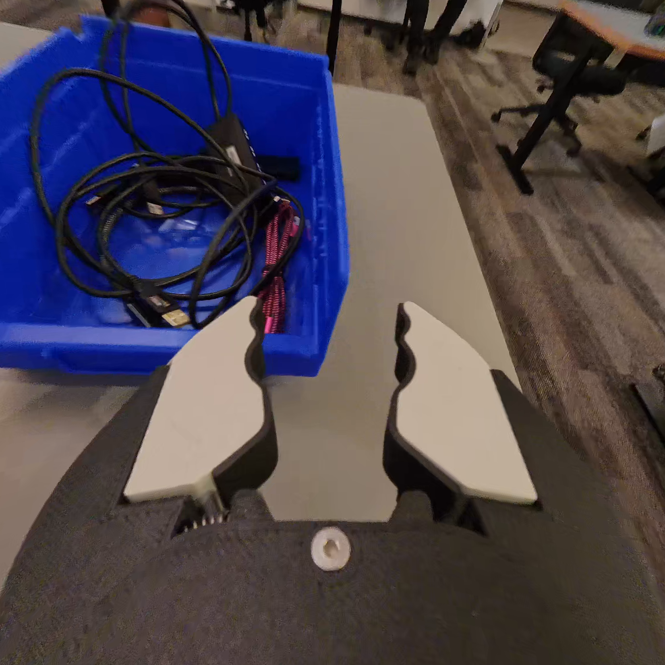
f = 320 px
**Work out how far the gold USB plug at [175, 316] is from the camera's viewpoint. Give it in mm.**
210 millimetres

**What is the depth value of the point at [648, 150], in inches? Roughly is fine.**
95 inches

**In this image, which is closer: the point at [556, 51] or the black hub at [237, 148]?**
the black hub at [237, 148]

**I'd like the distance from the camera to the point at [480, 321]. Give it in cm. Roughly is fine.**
28 centimetres

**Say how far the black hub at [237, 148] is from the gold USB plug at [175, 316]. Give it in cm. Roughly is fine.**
18 centimetres

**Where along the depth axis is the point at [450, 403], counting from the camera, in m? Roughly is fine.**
0.08 metres

